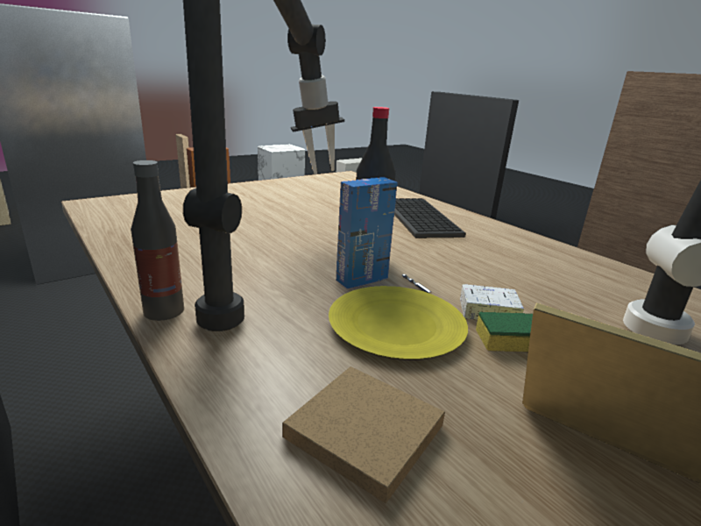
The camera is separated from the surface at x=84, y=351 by 1.65 m.
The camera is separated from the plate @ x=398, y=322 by 0.70 m.
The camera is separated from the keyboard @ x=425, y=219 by 1.15 m.
